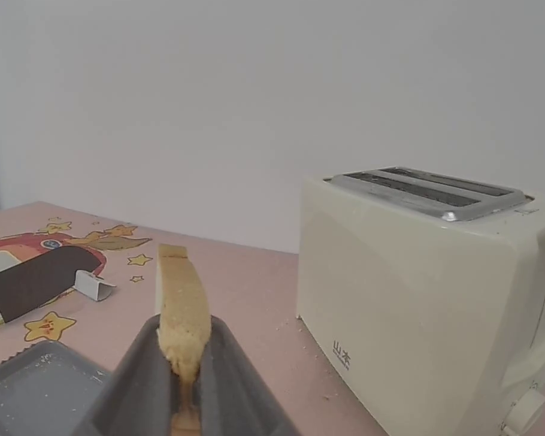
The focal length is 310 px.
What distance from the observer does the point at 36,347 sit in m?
0.25

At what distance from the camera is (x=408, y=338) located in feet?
0.60

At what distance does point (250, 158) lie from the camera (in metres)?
0.50

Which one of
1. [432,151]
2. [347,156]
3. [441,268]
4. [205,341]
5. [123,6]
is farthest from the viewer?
[123,6]

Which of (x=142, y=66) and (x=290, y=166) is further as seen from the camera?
(x=142, y=66)

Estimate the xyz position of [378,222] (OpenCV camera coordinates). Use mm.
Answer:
(69, 4, 208)

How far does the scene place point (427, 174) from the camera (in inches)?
11.15

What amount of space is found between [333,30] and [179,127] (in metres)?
0.32

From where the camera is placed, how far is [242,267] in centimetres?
47.3

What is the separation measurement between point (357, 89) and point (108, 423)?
0.44m

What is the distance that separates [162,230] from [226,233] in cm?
15.8

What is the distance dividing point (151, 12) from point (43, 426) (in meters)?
0.65

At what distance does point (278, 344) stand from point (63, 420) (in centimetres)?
20.4

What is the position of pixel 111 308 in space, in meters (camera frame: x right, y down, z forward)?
(-0.191, 0.119, 0.350)

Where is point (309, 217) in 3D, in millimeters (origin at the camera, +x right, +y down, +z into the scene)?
(35, 0, 300)

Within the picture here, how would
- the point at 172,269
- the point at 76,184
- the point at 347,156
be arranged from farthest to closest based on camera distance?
1. the point at 76,184
2. the point at 347,156
3. the point at 172,269

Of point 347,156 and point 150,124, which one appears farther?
point 150,124

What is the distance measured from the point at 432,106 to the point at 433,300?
0.994 feet

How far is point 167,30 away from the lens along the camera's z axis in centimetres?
48.3

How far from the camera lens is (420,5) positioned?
34.2 centimetres

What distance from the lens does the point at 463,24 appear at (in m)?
0.33

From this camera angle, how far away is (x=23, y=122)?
767mm

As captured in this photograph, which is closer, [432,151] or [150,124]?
[432,151]
